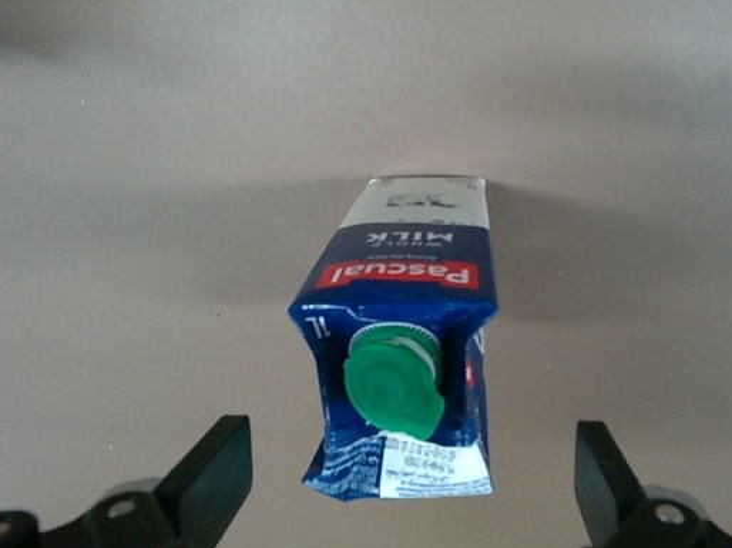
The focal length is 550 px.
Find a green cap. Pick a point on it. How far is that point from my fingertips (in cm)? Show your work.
Where the fingertips would meet: pixel (414, 451), depth ≈ 16.4 cm
Green cap: pixel (392, 370), depth ≈ 16.8 cm
Ahead = object depth − fingertip depth = 16.8 − 16.4 = 0.4 cm
Right of the fingertips ≈ -0.7 cm
Down from the fingertips ≈ -2.3 cm
Distance = √(ahead² + right² + down²) = √(0.4² + (-0.7)² + (-2.3)²) = 2.4 cm
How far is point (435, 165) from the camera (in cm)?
35.4
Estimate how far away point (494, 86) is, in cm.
33.8
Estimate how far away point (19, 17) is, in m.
0.33
